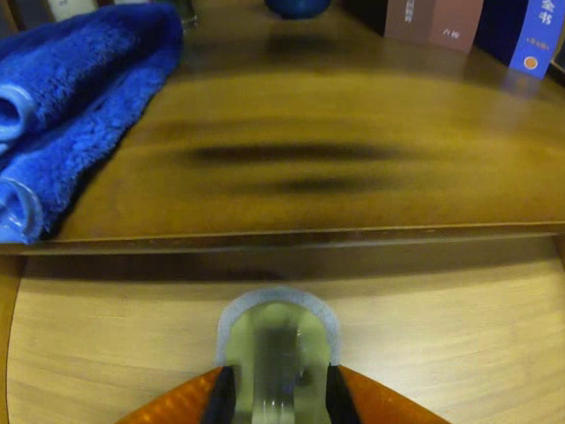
1. need distance the point at (144, 42) to the point at (304, 150)
[centimeters] Tell me briefly.
Straight-line distance, the point at (144, 42) to the point at (304, 150): 11.8cm.
2. which is nearer, the point at (144, 42) or the point at (247, 178)
Answer in a sentence.
Between the point at (247, 178) and the point at (144, 42), the nearer to the camera turns out to be the point at (247, 178).
3. please estimate depth for the point at (199, 408)
[centimeters] Answer in a sentence.
The camera depth at the point at (199, 408) is 8.7cm.
4. camera to the point at (22, 186) distance pls
[centimeters] Answer in a sentence.
From the viewpoint of this photo, the point at (22, 186) is 8.0cm away.
5. Estimate the distance between the camera and the point at (483, 204). [centimeters] Answer in a sentence.
The point at (483, 204) is at a depth of 10.1cm.
6. Estimate how far from the lens the point at (304, 150) is. [centimeters] Answer in a sentence.
The depth of the point at (304, 150) is 12.0cm.
7. How far does the point at (275, 127) lie from the point of view of this shot in centimeters? Answer in a sentence.
The distance between the lens and the point at (275, 127) is 12.9cm.
8. How far is the point at (22, 186) away from the point at (275, 127) in centimeters? Answer in a sentence.
Measured point to point, the point at (22, 186) and the point at (275, 127) are 10.0cm apart.
